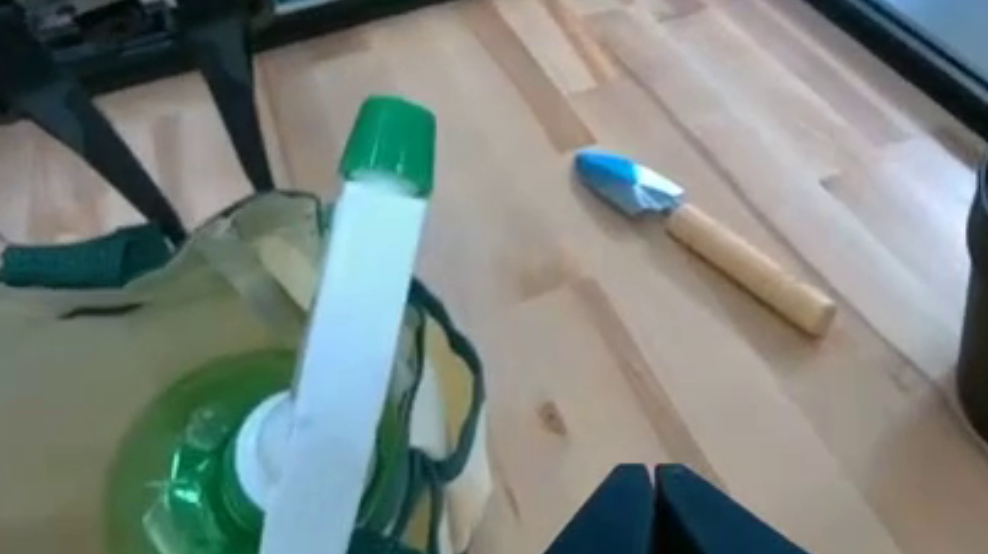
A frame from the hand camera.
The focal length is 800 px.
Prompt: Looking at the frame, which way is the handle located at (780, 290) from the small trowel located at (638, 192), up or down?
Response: down

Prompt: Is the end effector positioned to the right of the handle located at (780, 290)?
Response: nope

